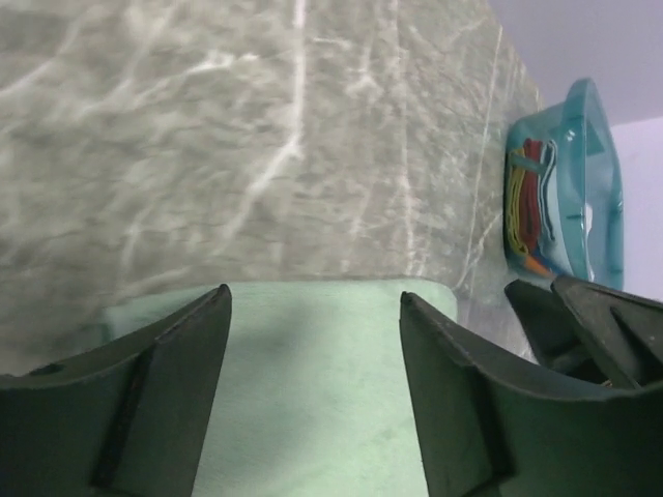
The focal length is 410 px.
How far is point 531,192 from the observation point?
0.444 meters

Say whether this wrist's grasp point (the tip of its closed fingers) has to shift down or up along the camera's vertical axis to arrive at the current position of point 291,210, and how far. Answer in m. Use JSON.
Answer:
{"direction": "up", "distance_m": 0.039}

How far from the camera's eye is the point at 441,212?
1.120ft

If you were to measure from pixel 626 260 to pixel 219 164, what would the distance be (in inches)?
28.18

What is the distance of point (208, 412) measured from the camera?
0.125 meters

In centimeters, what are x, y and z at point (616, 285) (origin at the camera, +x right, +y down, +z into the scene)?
(45.7, 5.4, 63.8)

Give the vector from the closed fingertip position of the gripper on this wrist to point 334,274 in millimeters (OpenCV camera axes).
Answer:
(8, -4, 86)

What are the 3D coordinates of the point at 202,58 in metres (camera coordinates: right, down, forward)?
(-0.055, -0.083, 0.173)

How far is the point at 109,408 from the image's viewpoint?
0.070 meters

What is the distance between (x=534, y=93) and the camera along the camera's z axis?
1.895 feet

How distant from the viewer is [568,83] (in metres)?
0.584

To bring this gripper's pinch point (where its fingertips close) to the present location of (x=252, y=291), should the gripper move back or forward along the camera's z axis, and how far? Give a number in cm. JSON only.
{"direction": "forward", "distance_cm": 4.1}

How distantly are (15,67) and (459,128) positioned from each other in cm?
33.7

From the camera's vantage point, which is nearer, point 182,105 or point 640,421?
point 640,421

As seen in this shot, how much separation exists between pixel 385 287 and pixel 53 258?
195mm

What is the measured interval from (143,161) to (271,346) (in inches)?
4.02

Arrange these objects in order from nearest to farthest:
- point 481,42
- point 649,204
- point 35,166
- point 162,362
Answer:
point 162,362
point 35,166
point 481,42
point 649,204

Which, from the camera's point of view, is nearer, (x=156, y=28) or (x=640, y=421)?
(x=640, y=421)

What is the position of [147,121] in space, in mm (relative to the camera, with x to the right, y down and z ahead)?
(-70, -50, 154)

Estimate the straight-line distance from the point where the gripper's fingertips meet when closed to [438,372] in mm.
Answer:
63

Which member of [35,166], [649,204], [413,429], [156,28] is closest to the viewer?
[35,166]

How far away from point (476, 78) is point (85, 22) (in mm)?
370

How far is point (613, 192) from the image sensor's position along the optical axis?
25.83 inches

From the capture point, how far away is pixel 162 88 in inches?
6.26

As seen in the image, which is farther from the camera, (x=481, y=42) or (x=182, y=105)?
(x=481, y=42)

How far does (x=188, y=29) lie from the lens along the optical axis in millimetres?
168

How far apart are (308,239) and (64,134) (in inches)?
4.71
